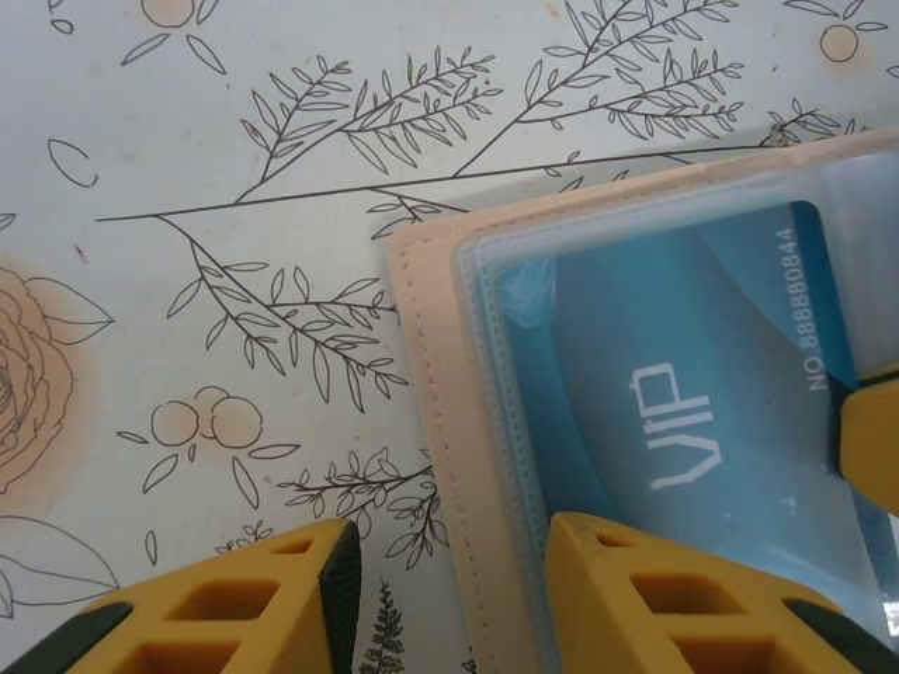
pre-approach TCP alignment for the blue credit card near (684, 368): 1.6in right, then 1.0in up
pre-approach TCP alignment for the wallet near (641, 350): 1.3in right, then 1.1in up
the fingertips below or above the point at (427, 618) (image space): above
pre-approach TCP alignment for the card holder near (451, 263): 0.0in left, then 1.6in up
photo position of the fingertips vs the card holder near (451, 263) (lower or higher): lower
